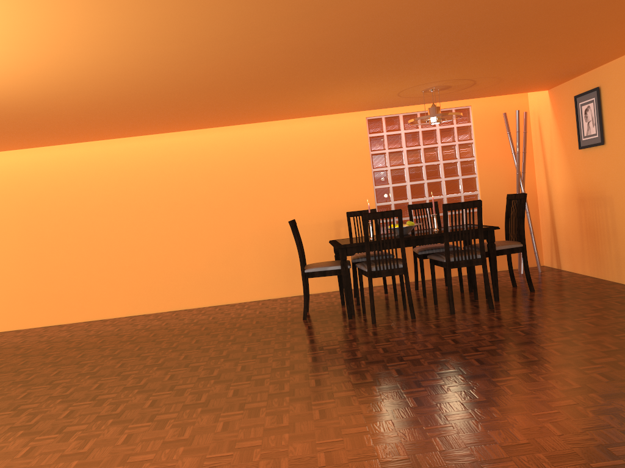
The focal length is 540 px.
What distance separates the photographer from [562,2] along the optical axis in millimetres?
2548

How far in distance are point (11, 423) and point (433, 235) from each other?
2930mm

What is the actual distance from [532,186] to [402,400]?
387 cm

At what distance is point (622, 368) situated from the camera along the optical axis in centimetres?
246

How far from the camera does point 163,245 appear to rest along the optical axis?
5.44m

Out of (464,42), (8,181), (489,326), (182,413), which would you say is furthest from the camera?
(8,181)

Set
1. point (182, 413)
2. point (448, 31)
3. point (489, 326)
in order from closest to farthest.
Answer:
point (182, 413) < point (448, 31) < point (489, 326)

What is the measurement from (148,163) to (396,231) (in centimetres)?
263

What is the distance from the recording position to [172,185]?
5414mm

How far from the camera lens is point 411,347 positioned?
10.5 ft

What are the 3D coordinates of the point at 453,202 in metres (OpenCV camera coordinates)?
(1.45, -0.33, 5.54)

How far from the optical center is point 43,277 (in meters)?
5.41

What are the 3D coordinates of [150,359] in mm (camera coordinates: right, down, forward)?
(-1088, 842, 3633)

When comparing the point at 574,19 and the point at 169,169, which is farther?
the point at 169,169

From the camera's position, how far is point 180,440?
88.0 inches

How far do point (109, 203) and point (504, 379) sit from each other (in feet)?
13.9

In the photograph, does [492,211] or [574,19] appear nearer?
[574,19]

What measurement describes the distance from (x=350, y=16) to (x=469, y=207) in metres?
1.89

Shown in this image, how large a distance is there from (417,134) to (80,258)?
11.8ft

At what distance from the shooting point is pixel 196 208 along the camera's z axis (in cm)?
544

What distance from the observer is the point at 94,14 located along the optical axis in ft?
6.73

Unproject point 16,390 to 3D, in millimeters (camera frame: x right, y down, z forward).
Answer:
(-1774, 943, 3247)

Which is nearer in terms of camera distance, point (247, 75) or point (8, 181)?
point (247, 75)
